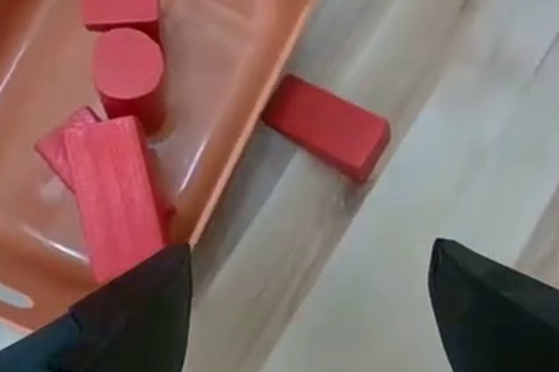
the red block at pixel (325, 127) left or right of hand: Right.
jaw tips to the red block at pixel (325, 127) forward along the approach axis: 0.17 m.
